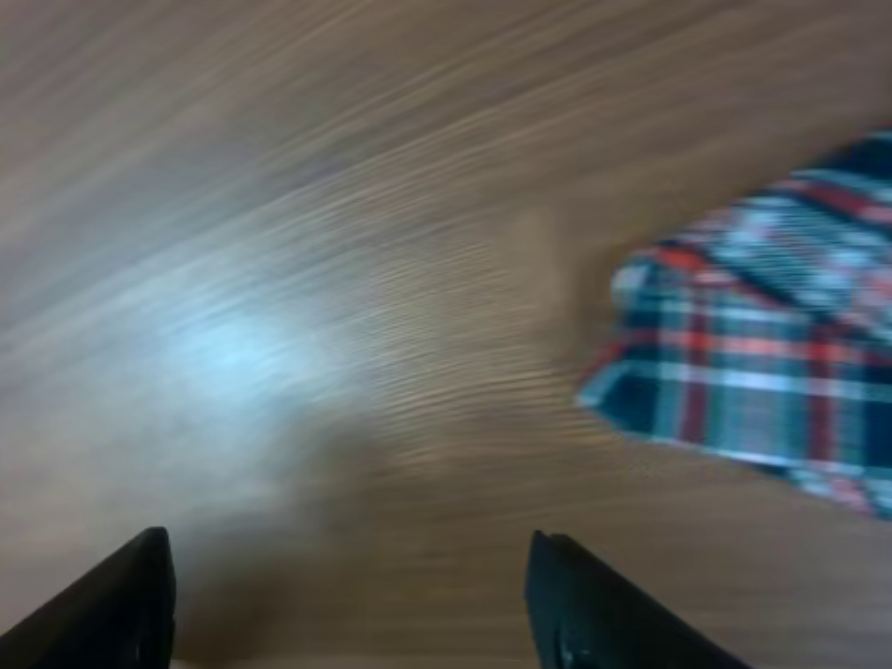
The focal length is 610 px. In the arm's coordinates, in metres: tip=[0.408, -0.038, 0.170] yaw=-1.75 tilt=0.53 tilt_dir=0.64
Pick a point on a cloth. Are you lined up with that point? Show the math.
Cloth: pixel (786, 364)
Spot straight below the gripper: (534, 388)
Gap right in the image: about 0.085 m
Gap up in the image: about 0.017 m
Image right, in the arm's axes = (cos(yaw), sin(yaw)) = (cos(-1.75), sin(-1.75)) = (-0.178, -0.984)
Image up, in the arm's axes = (-sin(yaw), cos(yaw)) = (0.984, -0.178)
Move = gap right * image right + gap up * image up = 0.085 * (-0.178, -0.984) + 0.017 * (0.984, -0.178) = (0.002, -0.087) m
Goal = tip + move = (0.408, -0.038) + (0.002, -0.087) = (0.410, -0.125) m
Distance to move = sqrt(0.002^2 + (-0.087)^2) = 0.087 m
Lined up (within 0.02 m)? 0.087 >= 0.02, so no
